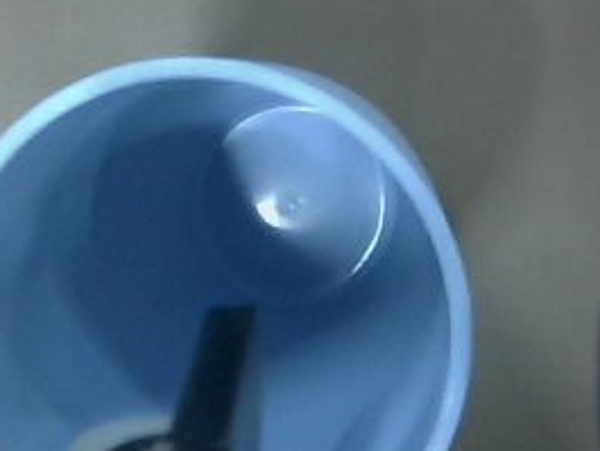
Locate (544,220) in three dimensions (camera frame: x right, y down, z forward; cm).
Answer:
(5.8, -0.1, 24.9)

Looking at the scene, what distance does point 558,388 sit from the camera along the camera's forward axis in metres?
0.257

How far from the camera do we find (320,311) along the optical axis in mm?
251

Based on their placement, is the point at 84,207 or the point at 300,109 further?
the point at 300,109

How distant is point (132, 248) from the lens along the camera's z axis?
230 millimetres

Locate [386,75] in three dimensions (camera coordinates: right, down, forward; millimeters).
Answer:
(20, -35, 247)

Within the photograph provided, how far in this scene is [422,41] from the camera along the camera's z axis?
0.802 feet

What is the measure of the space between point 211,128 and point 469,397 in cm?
9.0

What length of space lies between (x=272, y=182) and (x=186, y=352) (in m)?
0.048

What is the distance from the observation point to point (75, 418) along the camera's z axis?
0.188 m

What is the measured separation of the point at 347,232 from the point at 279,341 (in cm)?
3.1

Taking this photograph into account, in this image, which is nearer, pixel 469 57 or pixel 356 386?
pixel 356 386

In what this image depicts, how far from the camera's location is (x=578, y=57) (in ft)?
0.789

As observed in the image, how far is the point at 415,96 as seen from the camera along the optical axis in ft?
0.811

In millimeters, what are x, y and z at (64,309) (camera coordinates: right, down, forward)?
(-43, 15, 199)

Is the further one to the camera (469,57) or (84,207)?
(469,57)

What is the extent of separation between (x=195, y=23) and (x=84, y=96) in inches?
3.51

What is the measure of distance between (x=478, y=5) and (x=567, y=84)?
0.091ft

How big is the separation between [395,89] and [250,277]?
57mm

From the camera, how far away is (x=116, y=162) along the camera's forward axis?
218 mm

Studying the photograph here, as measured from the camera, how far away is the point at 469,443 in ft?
0.864
